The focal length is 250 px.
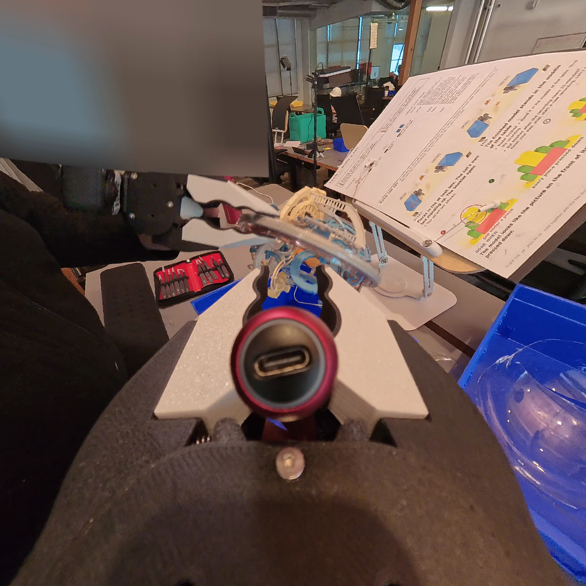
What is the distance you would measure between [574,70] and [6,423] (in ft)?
2.272

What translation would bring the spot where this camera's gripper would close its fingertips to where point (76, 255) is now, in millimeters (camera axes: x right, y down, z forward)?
(-319, -40, 210)

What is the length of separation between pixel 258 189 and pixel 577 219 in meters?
1.017

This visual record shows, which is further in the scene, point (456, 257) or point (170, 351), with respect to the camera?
point (456, 257)

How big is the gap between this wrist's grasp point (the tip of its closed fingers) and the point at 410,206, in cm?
33.8

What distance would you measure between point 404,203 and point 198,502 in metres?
0.458

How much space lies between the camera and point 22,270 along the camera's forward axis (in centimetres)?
24.6

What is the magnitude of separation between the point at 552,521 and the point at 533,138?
0.441m

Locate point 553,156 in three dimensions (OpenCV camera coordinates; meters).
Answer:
(0.314, -0.165, 0.297)

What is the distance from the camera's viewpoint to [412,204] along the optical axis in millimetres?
401

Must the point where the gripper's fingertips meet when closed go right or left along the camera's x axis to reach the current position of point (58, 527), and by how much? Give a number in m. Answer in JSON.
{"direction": "left", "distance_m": 0.042}

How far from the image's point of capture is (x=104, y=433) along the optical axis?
0.057 meters

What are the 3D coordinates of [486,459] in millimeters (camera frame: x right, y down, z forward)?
(42, 36, 54)

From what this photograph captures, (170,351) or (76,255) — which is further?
(76,255)

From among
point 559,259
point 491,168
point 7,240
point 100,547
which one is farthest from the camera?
point 559,259

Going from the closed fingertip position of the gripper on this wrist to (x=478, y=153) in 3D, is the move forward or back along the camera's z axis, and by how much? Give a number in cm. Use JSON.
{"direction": "forward", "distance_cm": 20.5}

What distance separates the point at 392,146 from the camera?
48.0 centimetres

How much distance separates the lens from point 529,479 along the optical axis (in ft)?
0.866

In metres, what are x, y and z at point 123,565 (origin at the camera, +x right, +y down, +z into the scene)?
(-0.026, 0.042, 0.038)

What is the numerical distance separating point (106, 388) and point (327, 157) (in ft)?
9.256

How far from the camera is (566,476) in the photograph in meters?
0.259

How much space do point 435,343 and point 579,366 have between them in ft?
0.565

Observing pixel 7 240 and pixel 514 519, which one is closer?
pixel 514 519

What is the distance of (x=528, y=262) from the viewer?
28.2cm

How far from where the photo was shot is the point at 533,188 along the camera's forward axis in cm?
30.1

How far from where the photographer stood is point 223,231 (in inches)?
10.69

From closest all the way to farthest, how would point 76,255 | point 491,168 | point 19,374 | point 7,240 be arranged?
point 19,374, point 7,240, point 491,168, point 76,255
